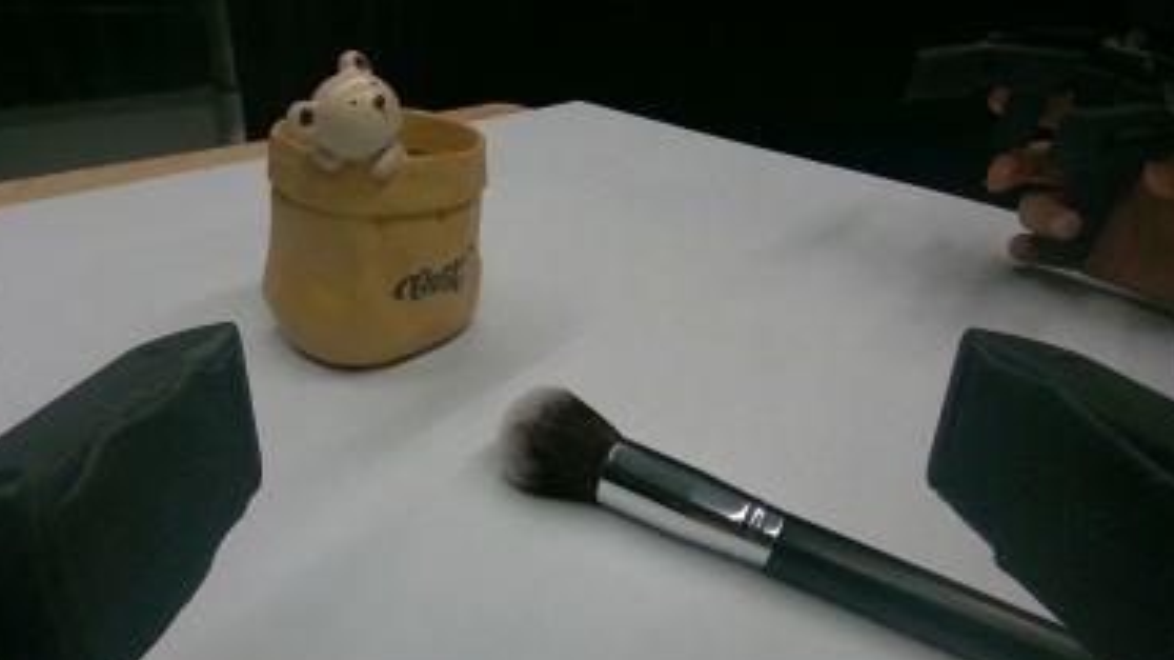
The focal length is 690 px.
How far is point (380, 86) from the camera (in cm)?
20.6
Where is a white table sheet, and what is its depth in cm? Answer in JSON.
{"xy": [740, 288], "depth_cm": 35.6}
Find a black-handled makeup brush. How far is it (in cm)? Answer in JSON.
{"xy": [572, 462], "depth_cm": 20.0}
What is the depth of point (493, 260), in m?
0.35
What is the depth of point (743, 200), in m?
0.49
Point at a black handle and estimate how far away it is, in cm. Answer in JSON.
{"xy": [828, 563], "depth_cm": 18.1}
